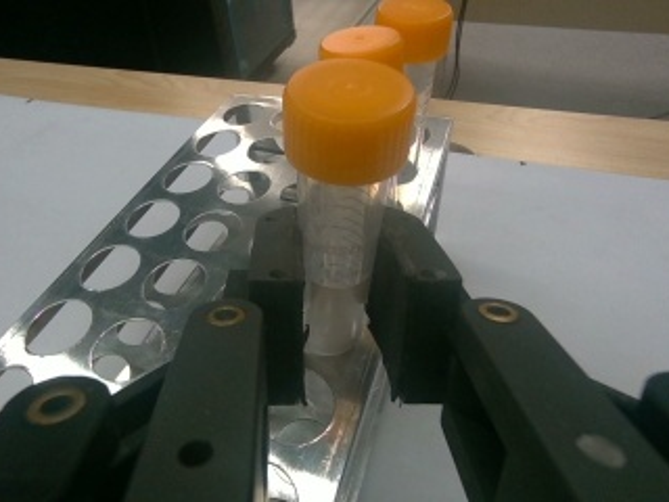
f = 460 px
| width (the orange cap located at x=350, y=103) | 0.019 meters |
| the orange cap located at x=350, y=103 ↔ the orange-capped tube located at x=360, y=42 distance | 0.054 meters |
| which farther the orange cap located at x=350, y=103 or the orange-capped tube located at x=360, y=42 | the orange-capped tube |
